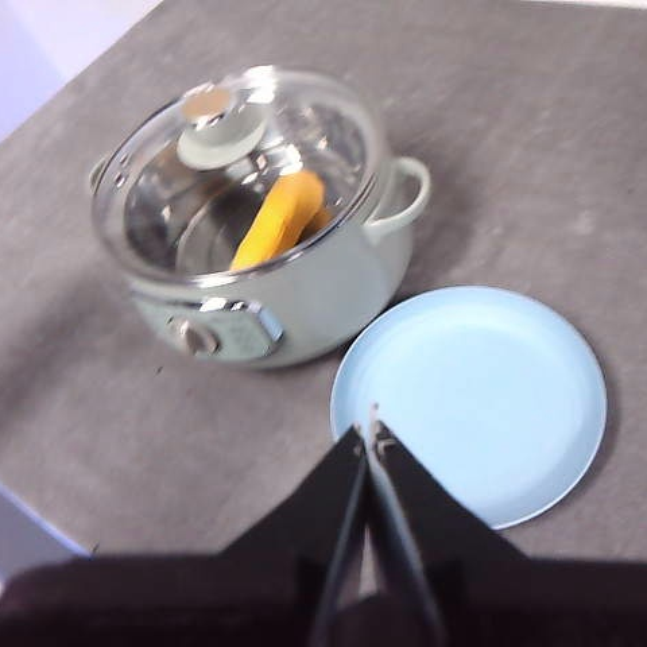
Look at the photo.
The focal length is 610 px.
What's the left-right separation from the fingertips to the corn at x=278, y=219? Reply in plain English. 7.2 cm to the left to line up with the corn at x=278, y=219.
The plate at x=473, y=399 left of the gripper? Answer yes or no. no
What distance separates the plate at x=473, y=399 from the camera? Answer in a sentence. That's 46.3 cm.
